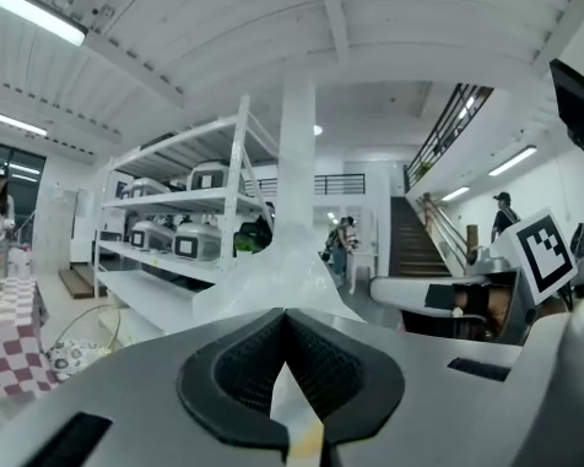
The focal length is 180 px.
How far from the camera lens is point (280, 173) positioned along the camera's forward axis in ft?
4.191

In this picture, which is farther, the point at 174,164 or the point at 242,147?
the point at 174,164

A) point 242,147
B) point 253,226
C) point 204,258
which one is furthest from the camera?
point 253,226

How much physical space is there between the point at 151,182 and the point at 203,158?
0.580 m

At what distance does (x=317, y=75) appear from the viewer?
131.4 centimetres

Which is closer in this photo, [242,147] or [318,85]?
[242,147]

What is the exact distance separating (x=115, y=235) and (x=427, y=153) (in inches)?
342.82

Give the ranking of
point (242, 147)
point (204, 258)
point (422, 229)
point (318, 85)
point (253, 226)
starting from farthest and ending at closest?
point (422, 229)
point (253, 226)
point (318, 85)
point (204, 258)
point (242, 147)

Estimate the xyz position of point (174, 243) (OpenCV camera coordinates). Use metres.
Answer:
(-0.855, 0.084, 1.218)

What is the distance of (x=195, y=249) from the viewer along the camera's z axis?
1.155m

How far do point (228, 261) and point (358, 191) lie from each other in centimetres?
691.6

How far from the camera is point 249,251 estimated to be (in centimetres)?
120.4

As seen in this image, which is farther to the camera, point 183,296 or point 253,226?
point 253,226

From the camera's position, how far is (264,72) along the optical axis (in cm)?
153.5

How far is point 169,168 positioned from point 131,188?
44.1 centimetres

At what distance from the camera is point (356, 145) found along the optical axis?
262.12 inches

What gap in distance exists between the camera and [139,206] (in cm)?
140.8

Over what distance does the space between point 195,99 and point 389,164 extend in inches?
279.07

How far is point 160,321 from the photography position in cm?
103.6

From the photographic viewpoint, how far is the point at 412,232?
433.9cm

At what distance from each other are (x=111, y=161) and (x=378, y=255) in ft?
13.652

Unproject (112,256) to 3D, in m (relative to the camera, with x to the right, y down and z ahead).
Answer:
(-4.628, 0.710, 3.632)

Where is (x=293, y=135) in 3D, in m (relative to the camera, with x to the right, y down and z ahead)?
(0.020, -0.733, 1.273)
